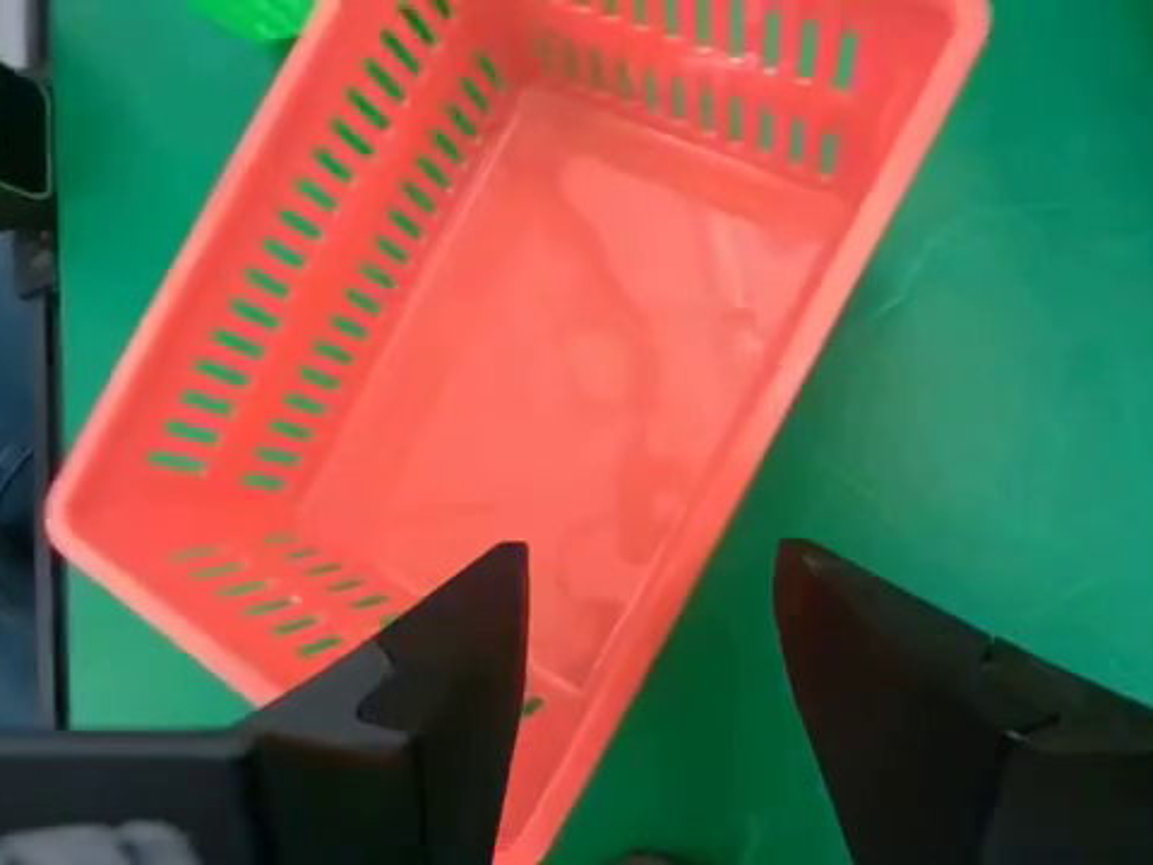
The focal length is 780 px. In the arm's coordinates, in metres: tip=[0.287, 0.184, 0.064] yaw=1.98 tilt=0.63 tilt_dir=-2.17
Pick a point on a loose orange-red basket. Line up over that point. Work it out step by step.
Loose orange-red basket: pixel (522, 313)
Spot straight below the gripper: (736, 571)
Error right in the image ≈ -0.050 m
Error up in the image ≈ 0.063 m
Image right, in the arm's axes = (cos(yaw), sin(yaw)) = (cos(1.98), sin(1.98)) = (-0.398, 0.917)
Image up, in the arm's axes = (-sin(yaw), cos(yaw)) = (-0.917, -0.398)
Move = error right · image right + error up · image up = -0.050 · (-0.398, 0.917) + 0.063 · (-0.917, -0.398) = (-0.038, -0.071) m
New position = tip + move = (0.287, 0.184) + (-0.038, -0.071) = (0.249, 0.113) m
Distance to move = √((-0.038)² + (-0.071)²) = 0.081 m
Lined up before moving (within 0.02 m)? 0.081 ≥ 0.02, so no
